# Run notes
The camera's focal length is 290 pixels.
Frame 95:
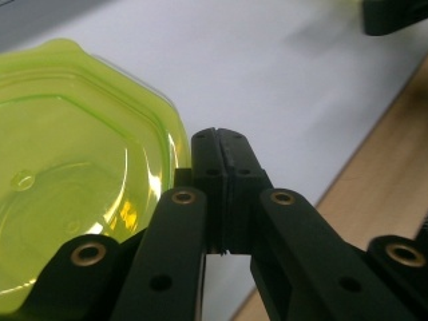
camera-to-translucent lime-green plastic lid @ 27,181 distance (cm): 14.1
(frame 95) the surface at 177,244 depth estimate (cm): 6.2
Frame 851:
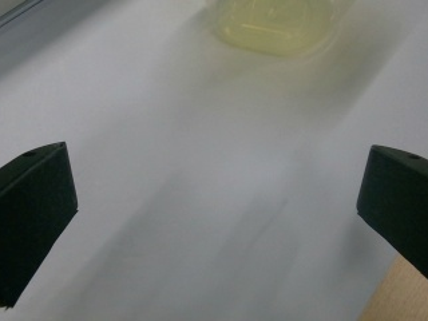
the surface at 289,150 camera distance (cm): 13.8
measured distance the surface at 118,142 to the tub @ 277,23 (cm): 11.8
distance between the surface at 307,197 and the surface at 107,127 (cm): 10.1
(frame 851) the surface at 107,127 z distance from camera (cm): 14.4
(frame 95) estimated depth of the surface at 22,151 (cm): 15.1
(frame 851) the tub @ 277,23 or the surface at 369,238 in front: surface at 369,238
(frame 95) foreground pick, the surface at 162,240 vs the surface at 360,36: surface at 162,240
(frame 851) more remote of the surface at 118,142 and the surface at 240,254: surface at 118,142
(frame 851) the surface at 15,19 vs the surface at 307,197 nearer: surface at 307,197
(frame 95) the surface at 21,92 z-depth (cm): 16.7
